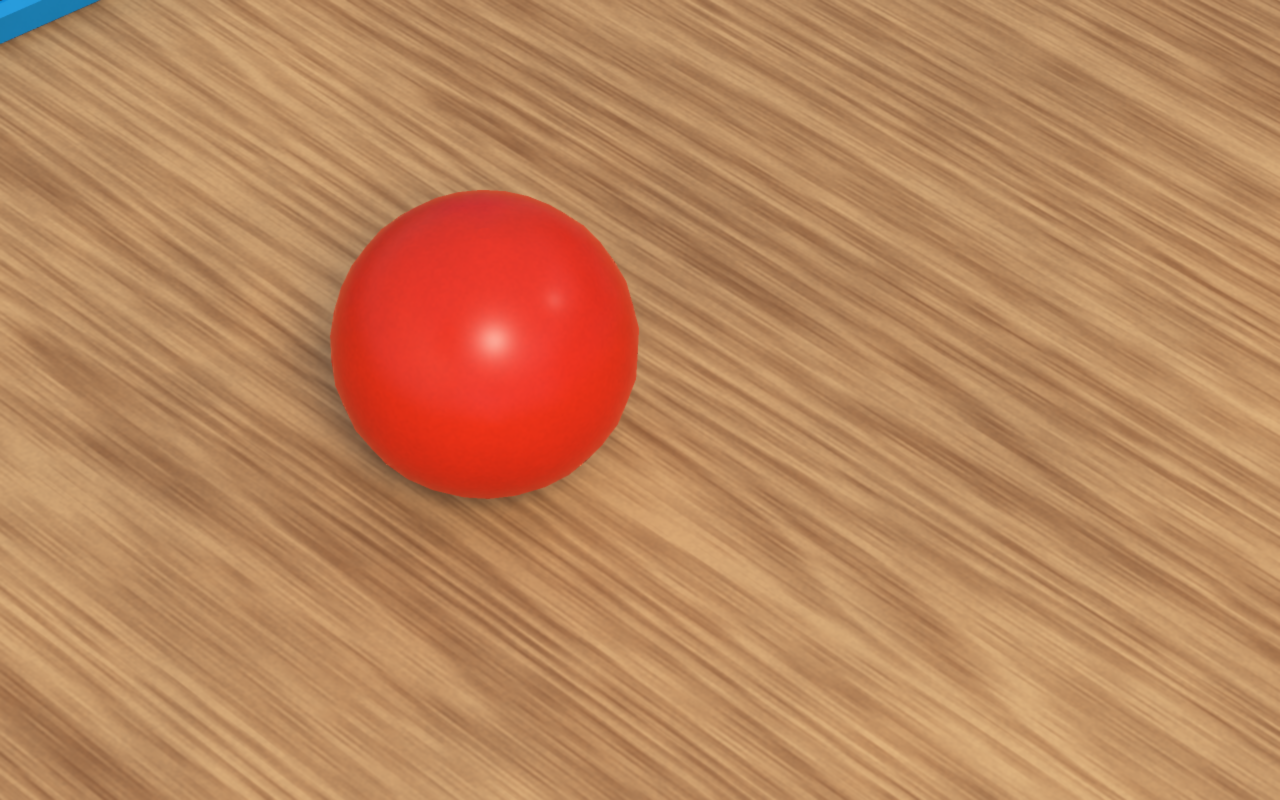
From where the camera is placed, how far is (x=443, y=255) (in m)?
0.425

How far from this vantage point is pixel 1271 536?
45.2 cm

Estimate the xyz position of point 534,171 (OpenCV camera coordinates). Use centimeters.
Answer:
(-1.7, -3.6, 49.8)

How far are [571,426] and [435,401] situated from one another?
0.019 meters

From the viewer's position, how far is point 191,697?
1.397ft

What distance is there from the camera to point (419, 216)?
43.3 cm

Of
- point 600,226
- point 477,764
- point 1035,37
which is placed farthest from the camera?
point 1035,37

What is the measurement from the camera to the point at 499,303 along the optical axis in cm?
42.2

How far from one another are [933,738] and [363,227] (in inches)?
4.94

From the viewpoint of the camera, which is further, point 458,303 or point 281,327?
point 281,327

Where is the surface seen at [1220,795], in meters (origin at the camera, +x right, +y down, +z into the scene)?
(0.077, 0.052, 0.421)

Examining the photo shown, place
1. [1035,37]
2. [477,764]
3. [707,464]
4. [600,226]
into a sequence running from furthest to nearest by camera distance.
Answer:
[1035,37], [600,226], [707,464], [477,764]

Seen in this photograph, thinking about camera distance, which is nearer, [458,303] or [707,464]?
[458,303]

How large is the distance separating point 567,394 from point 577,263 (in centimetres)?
1.8

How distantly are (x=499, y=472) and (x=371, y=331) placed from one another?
2.6 centimetres

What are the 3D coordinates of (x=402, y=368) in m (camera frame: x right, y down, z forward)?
(-0.032, -0.004, 0.424)

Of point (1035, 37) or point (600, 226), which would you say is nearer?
point (600, 226)

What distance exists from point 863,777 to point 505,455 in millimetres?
64

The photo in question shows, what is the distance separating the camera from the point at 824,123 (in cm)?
50.9

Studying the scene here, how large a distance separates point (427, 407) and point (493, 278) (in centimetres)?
1.9

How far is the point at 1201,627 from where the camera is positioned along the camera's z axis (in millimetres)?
440

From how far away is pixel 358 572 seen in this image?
1.449 feet

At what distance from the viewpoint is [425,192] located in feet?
1.622
